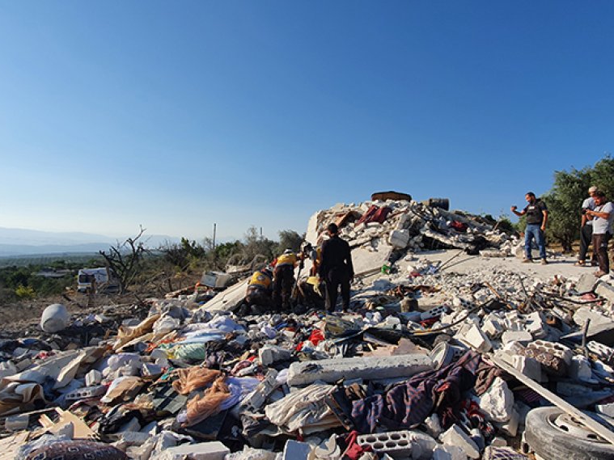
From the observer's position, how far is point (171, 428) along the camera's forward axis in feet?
11.2

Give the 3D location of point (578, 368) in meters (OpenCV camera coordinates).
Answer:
(2.51, 1.28, 3.42)

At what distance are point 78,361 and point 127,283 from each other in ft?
32.0

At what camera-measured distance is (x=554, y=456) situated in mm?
2499

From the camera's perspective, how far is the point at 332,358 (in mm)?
4291

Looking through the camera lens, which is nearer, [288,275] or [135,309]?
[288,275]

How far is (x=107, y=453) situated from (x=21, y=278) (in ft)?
80.7

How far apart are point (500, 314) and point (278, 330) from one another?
3327 millimetres

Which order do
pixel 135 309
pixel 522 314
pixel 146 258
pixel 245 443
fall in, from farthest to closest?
1. pixel 146 258
2. pixel 135 309
3. pixel 522 314
4. pixel 245 443

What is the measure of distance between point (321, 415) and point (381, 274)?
6837 mm

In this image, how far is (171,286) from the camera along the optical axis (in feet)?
45.1

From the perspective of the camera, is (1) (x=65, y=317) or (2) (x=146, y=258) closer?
(1) (x=65, y=317)

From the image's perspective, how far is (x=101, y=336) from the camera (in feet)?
25.0

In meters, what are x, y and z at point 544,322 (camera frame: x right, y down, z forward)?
(2.95, 1.16, 4.62)

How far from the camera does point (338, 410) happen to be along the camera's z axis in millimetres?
3203

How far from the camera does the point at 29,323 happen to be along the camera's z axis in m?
8.73

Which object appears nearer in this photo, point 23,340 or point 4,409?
point 4,409

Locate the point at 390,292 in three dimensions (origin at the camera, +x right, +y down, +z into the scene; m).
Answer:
(1.71, 1.27, 7.71)

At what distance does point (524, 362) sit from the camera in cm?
332

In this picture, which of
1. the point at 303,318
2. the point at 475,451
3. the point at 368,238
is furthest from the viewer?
the point at 368,238

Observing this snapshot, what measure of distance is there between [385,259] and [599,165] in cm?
1204

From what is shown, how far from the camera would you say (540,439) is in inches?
102

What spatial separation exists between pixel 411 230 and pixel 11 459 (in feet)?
33.7
